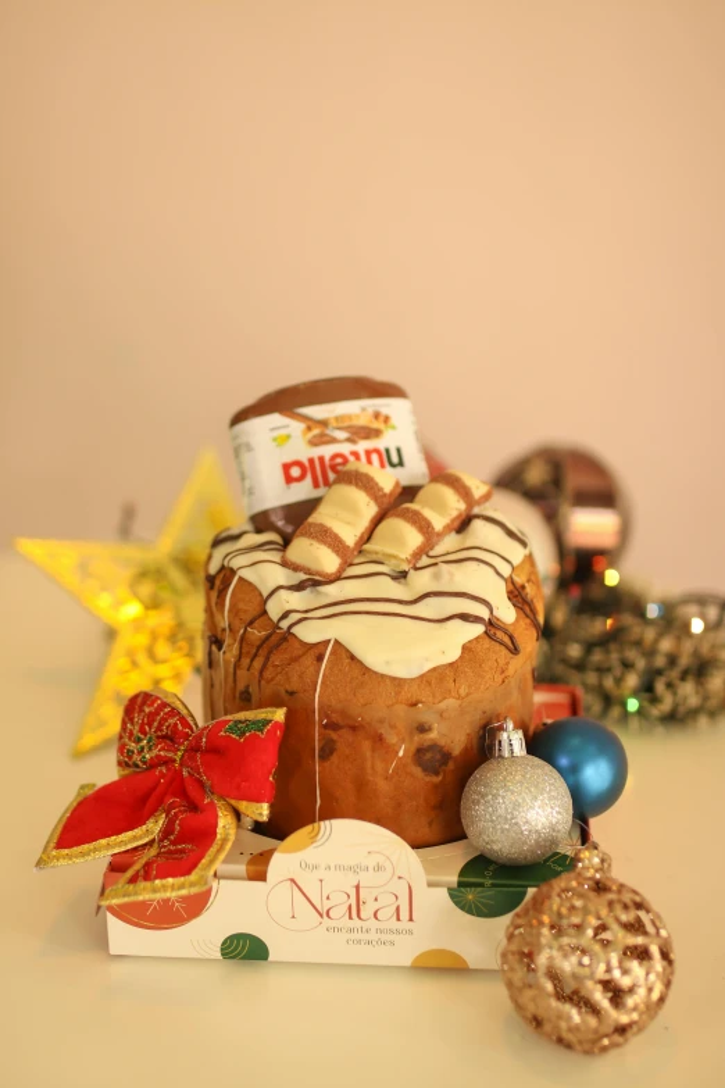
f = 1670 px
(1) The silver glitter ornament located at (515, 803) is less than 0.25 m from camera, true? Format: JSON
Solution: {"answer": false}
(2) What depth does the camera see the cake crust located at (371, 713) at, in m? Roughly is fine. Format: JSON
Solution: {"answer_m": 0.60}
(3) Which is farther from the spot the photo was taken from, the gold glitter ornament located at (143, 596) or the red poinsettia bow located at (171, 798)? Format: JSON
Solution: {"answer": "gold glitter ornament"}
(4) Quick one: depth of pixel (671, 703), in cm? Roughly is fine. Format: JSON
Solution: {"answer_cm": 77}
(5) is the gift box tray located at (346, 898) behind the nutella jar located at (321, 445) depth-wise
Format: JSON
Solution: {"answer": false}
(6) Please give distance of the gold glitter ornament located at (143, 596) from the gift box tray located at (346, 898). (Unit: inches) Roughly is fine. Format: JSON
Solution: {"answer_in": 10}
